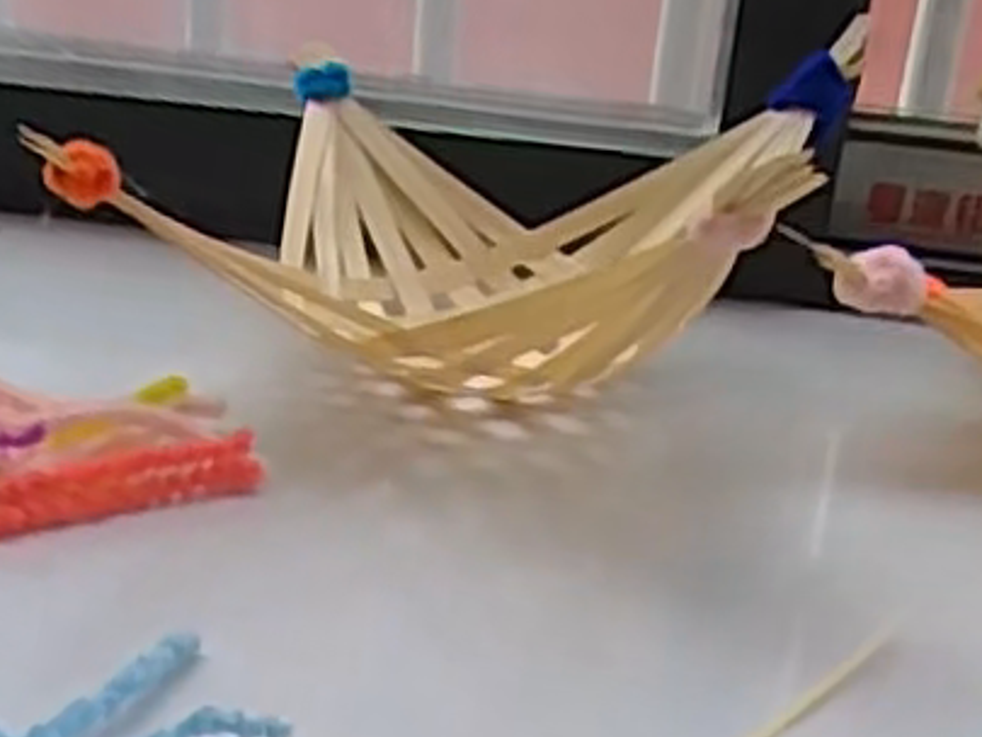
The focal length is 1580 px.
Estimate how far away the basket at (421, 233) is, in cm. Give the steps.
Edge pixels: (19, 127), (796, 201)
Physical size ≈ 24.4 cm
Apparent size = √((796 - 19)² + (201 - 127)²) = 781 px
Distance from the camera = focal length · physical size / apparent size = 1580 · 24.4 / 781 = 49.4 cm
